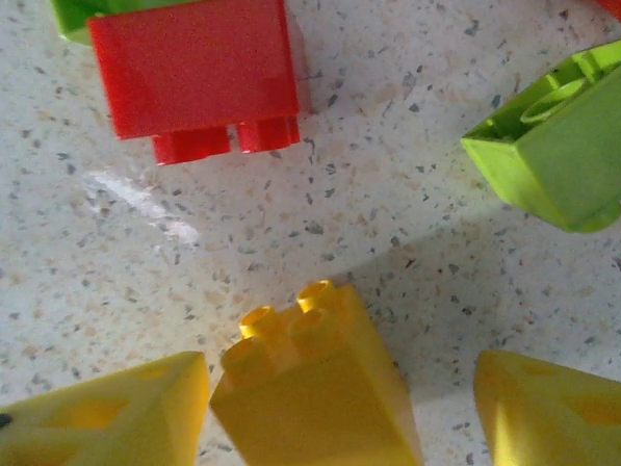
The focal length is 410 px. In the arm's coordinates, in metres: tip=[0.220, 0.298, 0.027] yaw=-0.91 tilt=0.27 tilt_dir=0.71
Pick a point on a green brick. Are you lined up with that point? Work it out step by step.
Green brick: pixel (583, 155)
Spot straight below the gripper: (340, 371)
Error right in the picture ~ 0.040 m
Error up in the picture ~ 0.049 m
Picture right, in the arm's axes = (cos(yaw), sin(yaw)) = (cos(-0.91), sin(-0.91)) = (0.614, -0.790)
Picture up, in the arm's axes = (-sin(yaw), cos(yaw)) = (0.790, 0.614)
Move = error right * picture right + error up * picture up = 0.040 * (0.614, -0.790) + 0.049 * (0.790, 0.614) = (0.063, -0.002) m
Target = tip + move = (0.220, 0.298) + (0.063, -0.002) = (0.283, 0.296) m
Length of the move = sqrt(0.063**2 + (-0.002)**2) = 0.063 m
Lined up (within 0.02 m)? 0.063 >= 0.02, so no
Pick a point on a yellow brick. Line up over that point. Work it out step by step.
Yellow brick: pixel (312, 394)
Spot straight below the gripper: (340, 371)
Error right in the picture ~ -0.006 m
Error up in the picture ~ 0.004 m
Picture right, in the arm's axes = (cos(yaw), sin(yaw)) = (cos(-0.91), sin(-0.91)) = (0.614, -0.790)
Picture up, in the arm's axes = (-sin(yaw), cos(yaw)) = (0.790, 0.614)
Move = error right * picture right + error up * picture up = -0.006 * (0.614, -0.790) + 0.004 * (0.790, 0.614) = (-0.001, 0.007) m
Target = tip + move = (0.220, 0.298) + (-0.001, 0.007) = (0.219, 0.305) m
Length of the move = sqrt((-0.001)**2 + 0.007**2) = 0.007 m
Lined up before moving (within 0.02 m)? 0.007 < 0.02, so yes
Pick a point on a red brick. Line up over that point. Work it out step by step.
Red brick: pixel (198, 65)
Spot straight below the gripper: (340, 371)
Error right in the picture ~ -0.022 m
Error up in the picture ~ 0.064 m
Picture right, in the arm's axes = (cos(yaw), sin(yaw)) = (cos(-0.91), sin(-0.91)) = (0.614, -0.790)
Picture up, in the arm's axes = (-sin(yaw), cos(yaw)) = (0.790, 0.614)
Move = error right * picture right + error up * picture up = -0.022 * (0.614, -0.790) + 0.064 * (0.790, 0.614) = (0.037, 0.057) m
Target = tip + move = (0.220, 0.298) + (0.037, 0.057) = (0.257, 0.355) m
Length of the move = sqrt(0.037**2 + 0.057**2) = 0.068 m
Lined up before moving (within 0.02 m)? 0.068 >= 0.02, so no
